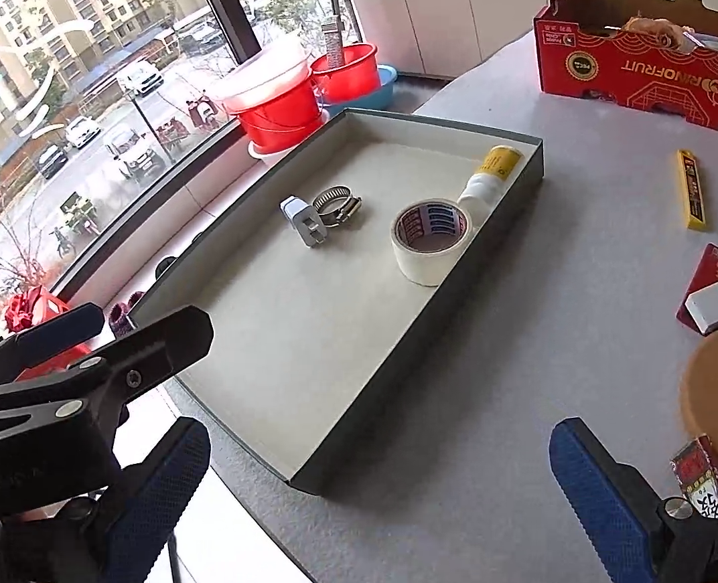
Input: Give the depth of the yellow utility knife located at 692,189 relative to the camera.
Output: The yellow utility knife located at 692,189 sits 0.233 m from the camera.
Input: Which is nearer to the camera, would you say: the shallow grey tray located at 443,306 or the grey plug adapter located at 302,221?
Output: In the depth comparison of the shallow grey tray located at 443,306 and the grey plug adapter located at 302,221, the closer one is the shallow grey tray.
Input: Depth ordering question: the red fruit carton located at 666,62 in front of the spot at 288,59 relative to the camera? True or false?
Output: true
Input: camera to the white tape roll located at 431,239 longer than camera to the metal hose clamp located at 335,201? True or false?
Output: false
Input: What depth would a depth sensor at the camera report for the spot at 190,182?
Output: In this image, the depth of the spot at 190,182 is roughly 1.458 m.
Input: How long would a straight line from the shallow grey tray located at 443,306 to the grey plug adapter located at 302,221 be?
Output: The 3D distance between the shallow grey tray located at 443,306 and the grey plug adapter located at 302,221 comes to 0.128 m.
